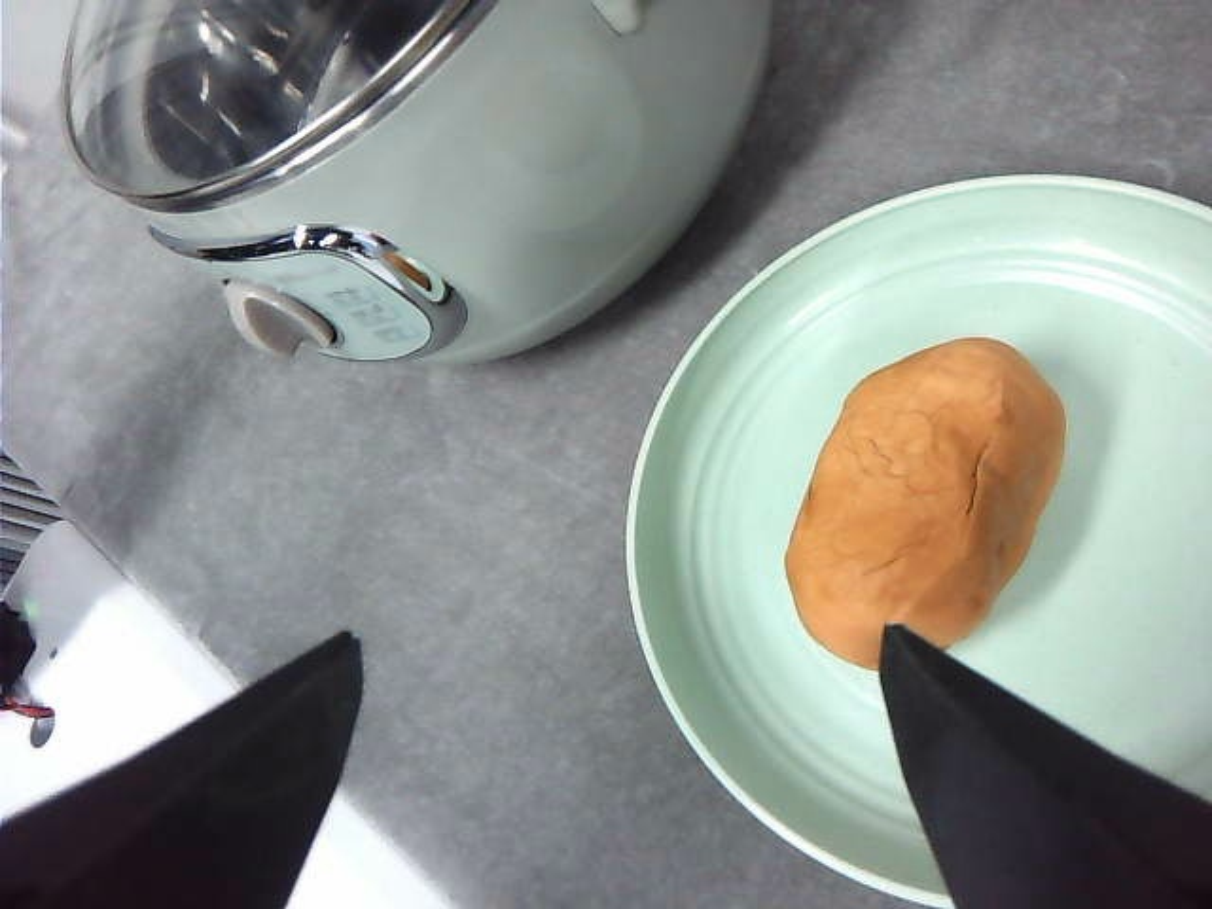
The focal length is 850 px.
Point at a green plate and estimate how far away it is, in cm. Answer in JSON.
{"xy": [1087, 273], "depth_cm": 25.2}
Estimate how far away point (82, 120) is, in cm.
31.7
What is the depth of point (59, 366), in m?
0.542
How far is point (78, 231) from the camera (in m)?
0.592
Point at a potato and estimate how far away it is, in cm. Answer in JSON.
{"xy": [936, 472], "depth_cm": 20.6}
